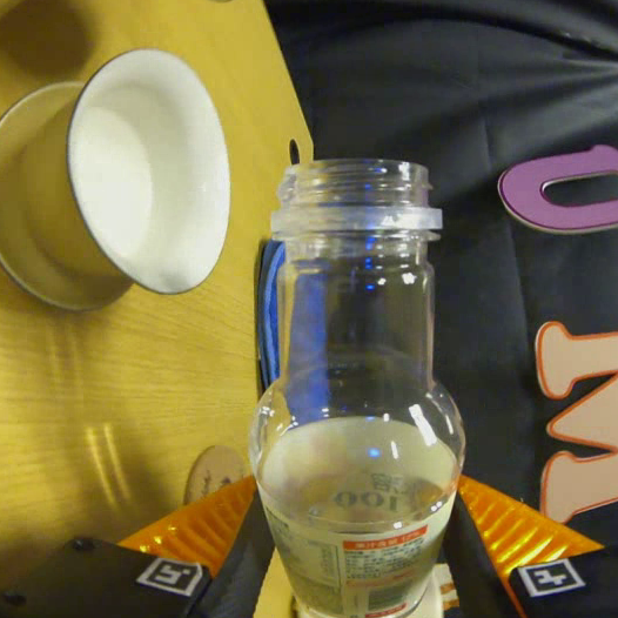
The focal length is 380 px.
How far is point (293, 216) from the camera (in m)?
0.085
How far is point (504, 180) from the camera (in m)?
0.612
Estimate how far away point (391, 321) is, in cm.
9.0
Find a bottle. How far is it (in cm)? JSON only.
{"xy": [357, 431], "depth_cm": 9.0}
